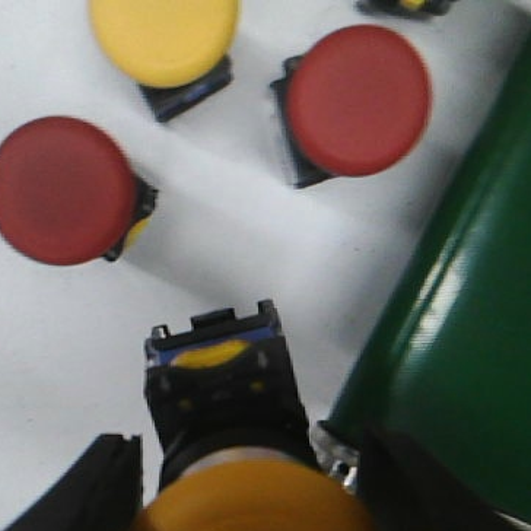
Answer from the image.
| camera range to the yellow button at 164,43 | 7 inches |
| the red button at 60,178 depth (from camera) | 7 inches |
